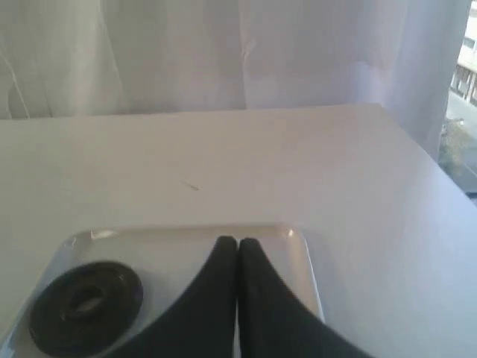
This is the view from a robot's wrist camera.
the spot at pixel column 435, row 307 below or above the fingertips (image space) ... below
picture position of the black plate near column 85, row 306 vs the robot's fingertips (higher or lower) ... lower
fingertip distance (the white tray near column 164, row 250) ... 289 millimeters
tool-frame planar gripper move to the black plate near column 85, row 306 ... left: 131 millimeters; down: 160 millimeters
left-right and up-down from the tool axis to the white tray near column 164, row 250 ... left: 75 millimeters; down: 153 millimeters
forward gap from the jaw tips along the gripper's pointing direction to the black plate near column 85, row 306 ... 161 millimeters
